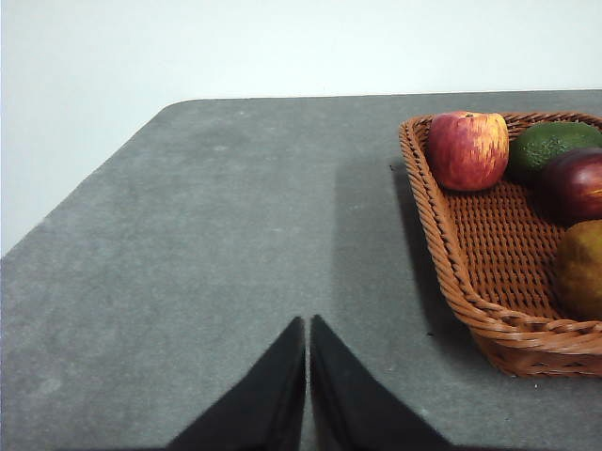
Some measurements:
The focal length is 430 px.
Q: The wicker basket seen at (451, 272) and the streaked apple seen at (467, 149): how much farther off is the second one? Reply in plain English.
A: Seen from the camera, the streaked apple seen at (467, 149) lies further off than the wicker basket seen at (451, 272) by about 13.0 centimeters.
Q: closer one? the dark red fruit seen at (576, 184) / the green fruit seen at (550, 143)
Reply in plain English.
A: Of the dark red fruit seen at (576, 184) and the green fruit seen at (550, 143), the one in front from the camera's view is the dark red fruit.
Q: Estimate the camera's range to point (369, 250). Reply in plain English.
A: In this image, the depth of point (369, 250) is roughly 34.5 centimeters.
